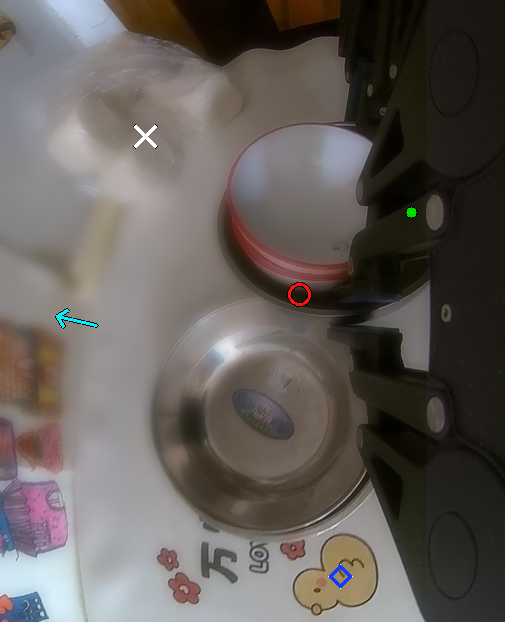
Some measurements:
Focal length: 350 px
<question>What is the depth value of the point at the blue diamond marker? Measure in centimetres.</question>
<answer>18.2 centimetres.</answer>
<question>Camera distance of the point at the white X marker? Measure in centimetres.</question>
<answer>30.3 centimetres.</answer>
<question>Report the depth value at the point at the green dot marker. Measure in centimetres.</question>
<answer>6.8 centimetres.</answer>
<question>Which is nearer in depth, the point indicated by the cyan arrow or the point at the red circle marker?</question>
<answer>The point at the red circle marker.</answer>
